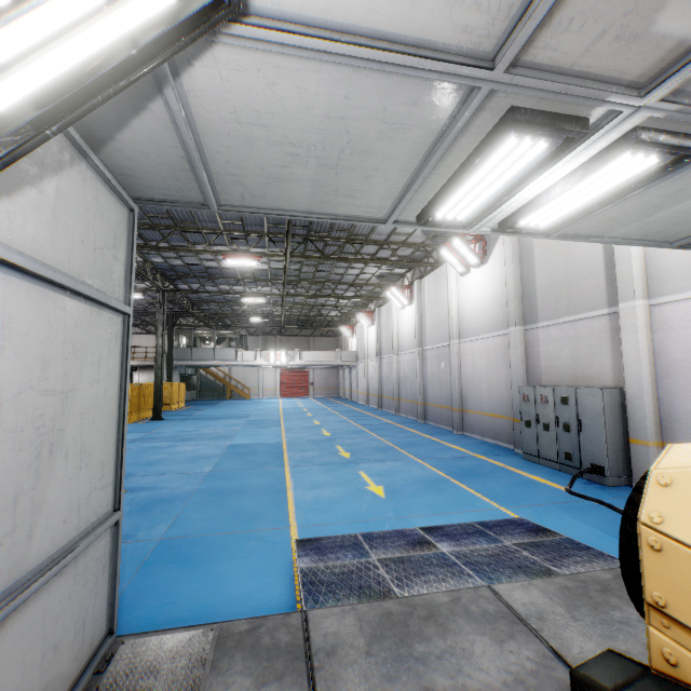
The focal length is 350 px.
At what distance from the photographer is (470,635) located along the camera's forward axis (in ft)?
10.0

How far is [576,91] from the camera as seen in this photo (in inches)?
82.6

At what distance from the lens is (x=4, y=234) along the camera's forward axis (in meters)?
1.85

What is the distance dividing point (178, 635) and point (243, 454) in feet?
28.4

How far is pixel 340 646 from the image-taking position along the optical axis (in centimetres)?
294

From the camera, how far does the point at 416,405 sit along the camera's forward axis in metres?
20.1

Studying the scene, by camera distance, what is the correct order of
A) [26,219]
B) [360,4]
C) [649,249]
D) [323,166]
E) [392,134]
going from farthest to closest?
[649,249]
[323,166]
[392,134]
[26,219]
[360,4]

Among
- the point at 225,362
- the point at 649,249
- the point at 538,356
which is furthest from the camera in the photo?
the point at 225,362

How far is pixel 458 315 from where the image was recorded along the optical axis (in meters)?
15.5

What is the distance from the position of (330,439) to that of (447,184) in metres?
12.1

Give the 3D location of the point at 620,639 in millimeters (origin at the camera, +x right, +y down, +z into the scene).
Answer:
(2378, 2546, 2990)

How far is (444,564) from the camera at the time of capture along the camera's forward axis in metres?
4.34

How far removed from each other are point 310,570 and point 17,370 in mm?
3783

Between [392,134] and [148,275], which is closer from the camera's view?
[392,134]

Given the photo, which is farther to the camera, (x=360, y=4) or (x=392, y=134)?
(x=392, y=134)

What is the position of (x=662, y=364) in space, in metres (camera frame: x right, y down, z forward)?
(6.67, 0.40, 7.27)

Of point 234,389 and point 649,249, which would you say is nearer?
point 649,249

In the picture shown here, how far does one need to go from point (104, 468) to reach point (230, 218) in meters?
13.5

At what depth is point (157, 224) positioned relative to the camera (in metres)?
14.9

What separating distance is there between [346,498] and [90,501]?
207 inches

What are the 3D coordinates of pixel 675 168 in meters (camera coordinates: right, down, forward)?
(2.81, -1.50, 2.95)

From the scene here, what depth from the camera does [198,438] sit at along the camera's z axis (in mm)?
14422

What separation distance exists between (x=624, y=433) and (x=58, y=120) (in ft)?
34.2
